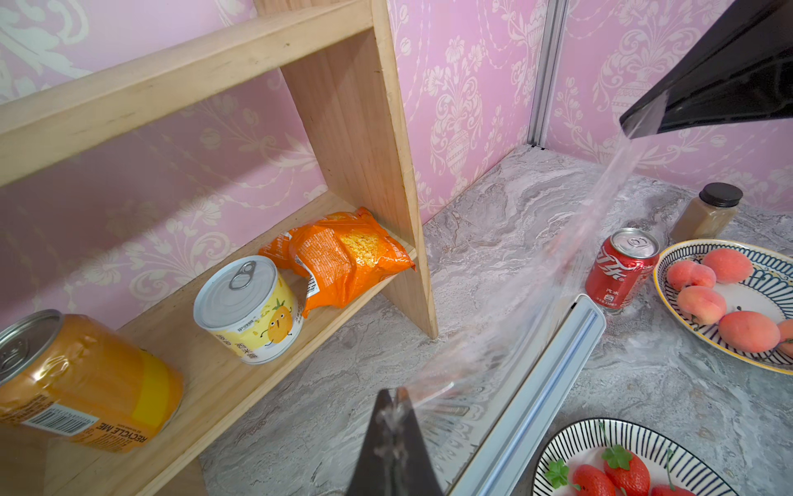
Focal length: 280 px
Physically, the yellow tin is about 9.6 centimetres in length.
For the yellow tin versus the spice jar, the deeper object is the spice jar.
